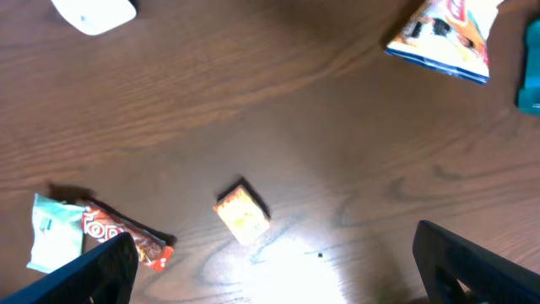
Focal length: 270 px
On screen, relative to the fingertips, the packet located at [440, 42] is higher.
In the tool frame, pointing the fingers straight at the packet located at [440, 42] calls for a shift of 233 millimetres to the right and 52 millimetres up.
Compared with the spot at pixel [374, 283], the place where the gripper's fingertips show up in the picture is higher.
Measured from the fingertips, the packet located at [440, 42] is 406 millimetres away.
